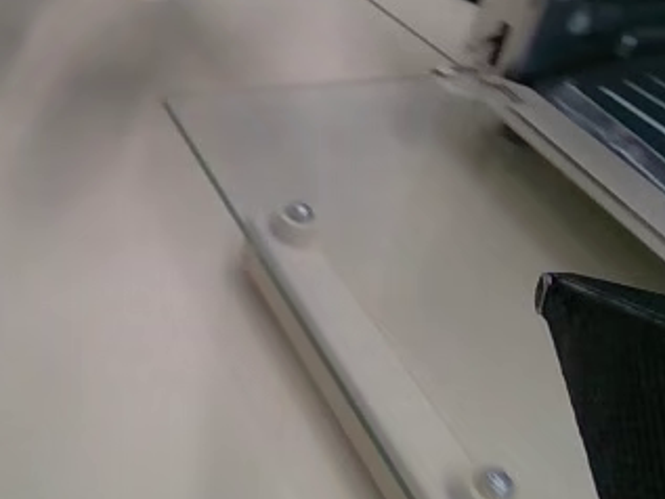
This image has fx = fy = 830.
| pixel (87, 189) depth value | 29 cm. |
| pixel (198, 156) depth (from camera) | 32 cm. |
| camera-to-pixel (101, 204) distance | 29 cm. |
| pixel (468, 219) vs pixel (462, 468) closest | Pixel (462, 468). |
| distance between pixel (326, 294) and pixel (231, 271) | 4 cm. |
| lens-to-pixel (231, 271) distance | 27 cm. |
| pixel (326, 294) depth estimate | 25 cm. |
